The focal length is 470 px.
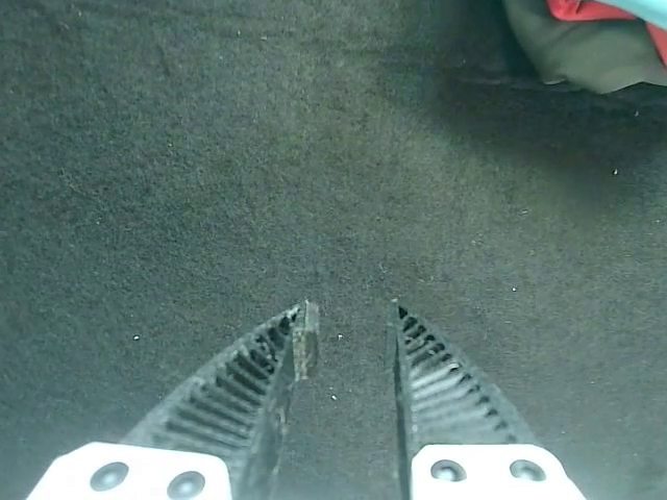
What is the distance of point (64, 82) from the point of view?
7.73 inches

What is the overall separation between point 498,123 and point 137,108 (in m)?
0.16

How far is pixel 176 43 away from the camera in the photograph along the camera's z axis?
0.20 metres

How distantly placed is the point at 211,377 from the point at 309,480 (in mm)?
122

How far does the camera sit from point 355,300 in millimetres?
205

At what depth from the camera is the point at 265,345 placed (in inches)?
4.47

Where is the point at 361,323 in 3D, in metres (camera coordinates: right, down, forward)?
(0.014, 0.035, 0.205)

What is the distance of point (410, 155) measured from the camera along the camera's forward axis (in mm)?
212

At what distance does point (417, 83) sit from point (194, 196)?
11.1 centimetres

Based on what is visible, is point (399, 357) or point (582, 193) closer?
point (399, 357)

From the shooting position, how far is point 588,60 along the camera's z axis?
191mm

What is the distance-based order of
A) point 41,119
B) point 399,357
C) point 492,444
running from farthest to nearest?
point 41,119
point 399,357
point 492,444

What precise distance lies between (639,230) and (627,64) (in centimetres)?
7.9

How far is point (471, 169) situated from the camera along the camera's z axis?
0.21m

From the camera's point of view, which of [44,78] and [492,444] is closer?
[492,444]

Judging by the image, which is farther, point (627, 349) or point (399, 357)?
point (627, 349)

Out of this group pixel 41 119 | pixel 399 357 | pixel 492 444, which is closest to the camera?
pixel 492 444

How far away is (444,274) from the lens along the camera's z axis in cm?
21.1

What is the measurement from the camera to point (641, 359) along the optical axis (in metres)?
0.22

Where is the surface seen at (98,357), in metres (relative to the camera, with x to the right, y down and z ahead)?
(-0.092, 0.046, 0.191)

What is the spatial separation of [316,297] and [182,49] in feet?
0.40

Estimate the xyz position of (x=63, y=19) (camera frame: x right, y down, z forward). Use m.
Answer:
(-0.111, -0.094, 0.198)

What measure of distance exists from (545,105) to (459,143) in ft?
0.15
